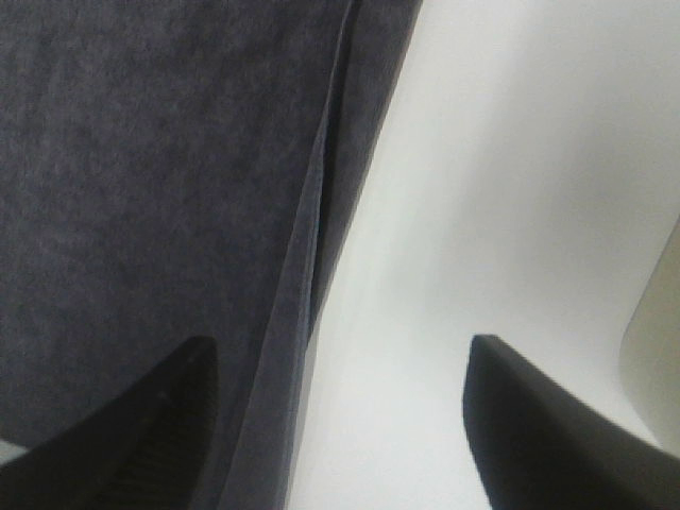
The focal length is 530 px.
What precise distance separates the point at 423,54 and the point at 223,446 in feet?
0.73

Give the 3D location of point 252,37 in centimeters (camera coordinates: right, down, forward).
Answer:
(-4.2, -9.6, 25.7)

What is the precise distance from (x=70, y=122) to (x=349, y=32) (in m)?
0.15

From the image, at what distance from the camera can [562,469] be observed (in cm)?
7.5

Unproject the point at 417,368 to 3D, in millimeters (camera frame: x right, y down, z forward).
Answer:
(38, 66, 267)

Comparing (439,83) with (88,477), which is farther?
(439,83)

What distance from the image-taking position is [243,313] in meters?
0.27

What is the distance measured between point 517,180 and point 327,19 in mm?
117

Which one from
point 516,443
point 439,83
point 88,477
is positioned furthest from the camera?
point 439,83

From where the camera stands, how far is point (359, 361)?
0.886 ft

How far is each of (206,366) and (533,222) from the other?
189mm

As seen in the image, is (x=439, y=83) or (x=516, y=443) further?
(x=439, y=83)

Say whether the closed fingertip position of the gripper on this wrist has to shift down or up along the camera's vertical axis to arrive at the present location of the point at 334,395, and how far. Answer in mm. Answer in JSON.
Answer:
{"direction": "down", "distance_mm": 50}

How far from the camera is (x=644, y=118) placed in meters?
0.24

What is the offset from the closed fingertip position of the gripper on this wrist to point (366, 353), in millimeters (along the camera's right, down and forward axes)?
(13, 28, 149)

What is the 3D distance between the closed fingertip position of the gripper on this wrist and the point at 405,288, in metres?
0.15

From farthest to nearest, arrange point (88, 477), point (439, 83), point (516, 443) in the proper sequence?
point (439, 83) → point (516, 443) → point (88, 477)

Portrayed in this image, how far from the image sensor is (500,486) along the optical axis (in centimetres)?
10.0

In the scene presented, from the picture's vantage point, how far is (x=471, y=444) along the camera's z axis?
4.56 inches

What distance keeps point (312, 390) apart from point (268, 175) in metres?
0.11

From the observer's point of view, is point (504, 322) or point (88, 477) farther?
point (504, 322)

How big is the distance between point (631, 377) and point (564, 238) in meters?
0.07

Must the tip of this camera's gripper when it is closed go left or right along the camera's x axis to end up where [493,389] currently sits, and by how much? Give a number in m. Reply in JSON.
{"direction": "right", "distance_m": 0.029}

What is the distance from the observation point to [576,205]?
249 millimetres

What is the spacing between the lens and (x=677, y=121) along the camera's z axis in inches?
9.46

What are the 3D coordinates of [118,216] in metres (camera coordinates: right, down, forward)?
(-0.114, -0.011, 0.275)

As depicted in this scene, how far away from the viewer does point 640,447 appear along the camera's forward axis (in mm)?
76
